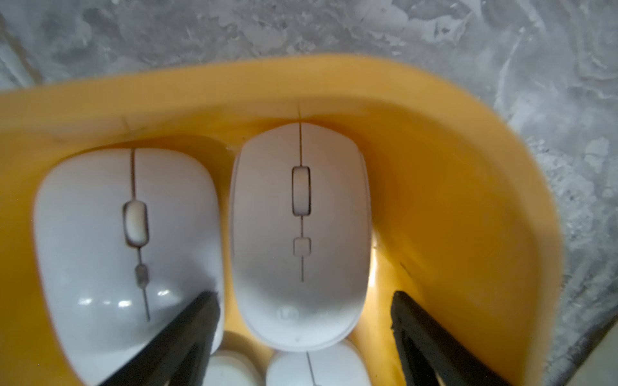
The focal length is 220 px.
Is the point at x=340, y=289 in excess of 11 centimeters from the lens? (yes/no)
No

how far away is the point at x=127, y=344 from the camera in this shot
7.9 centimeters

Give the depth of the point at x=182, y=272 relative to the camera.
8.2 centimeters

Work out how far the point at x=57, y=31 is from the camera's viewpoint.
8.9 centimeters

